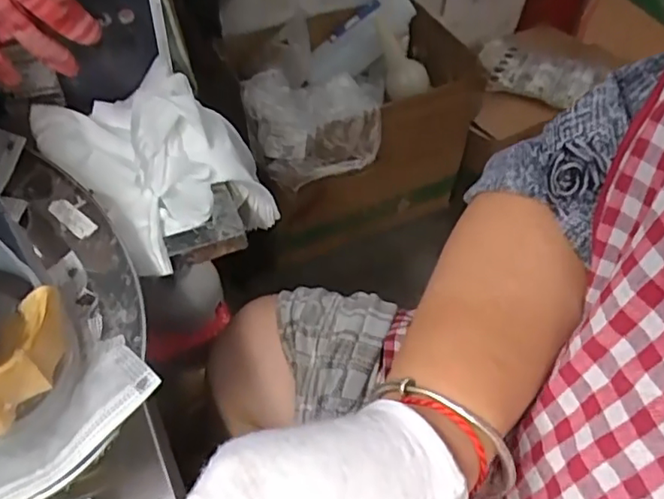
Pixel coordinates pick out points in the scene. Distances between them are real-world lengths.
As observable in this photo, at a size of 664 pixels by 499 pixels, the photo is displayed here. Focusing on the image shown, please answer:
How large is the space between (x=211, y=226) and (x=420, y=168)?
76.1cm

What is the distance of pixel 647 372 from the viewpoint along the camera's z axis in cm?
22.0

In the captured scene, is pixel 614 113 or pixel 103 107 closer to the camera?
pixel 614 113

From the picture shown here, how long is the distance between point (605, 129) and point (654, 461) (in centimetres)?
14.6

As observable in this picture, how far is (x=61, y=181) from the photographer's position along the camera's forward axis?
0.413m

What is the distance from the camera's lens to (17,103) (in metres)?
0.477

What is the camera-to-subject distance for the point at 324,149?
942 millimetres

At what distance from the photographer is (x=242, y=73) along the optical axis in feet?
3.296

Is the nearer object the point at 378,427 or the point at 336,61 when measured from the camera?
the point at 378,427

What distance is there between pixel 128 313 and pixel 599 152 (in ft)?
0.894

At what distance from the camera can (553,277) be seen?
280 millimetres

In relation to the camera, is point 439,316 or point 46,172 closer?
point 439,316

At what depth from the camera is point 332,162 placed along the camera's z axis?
3.086 feet

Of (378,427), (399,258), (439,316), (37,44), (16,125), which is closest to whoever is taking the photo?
(378,427)

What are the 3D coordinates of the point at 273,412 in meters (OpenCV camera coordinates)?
(-0.048, 0.133, 0.482)

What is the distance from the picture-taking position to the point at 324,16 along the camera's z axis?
3.775 feet

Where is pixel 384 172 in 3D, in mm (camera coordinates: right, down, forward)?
(96, -142, 1085)

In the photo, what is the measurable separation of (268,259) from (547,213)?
925mm

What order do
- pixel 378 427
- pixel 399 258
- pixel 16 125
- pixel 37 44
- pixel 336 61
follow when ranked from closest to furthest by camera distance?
pixel 378 427
pixel 37 44
pixel 16 125
pixel 336 61
pixel 399 258

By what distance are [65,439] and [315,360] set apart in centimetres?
22.2

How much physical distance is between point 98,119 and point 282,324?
0.735 feet

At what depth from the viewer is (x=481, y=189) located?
0.331 metres

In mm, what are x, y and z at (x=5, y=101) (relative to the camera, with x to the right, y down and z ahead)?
(-262, -118, 474)
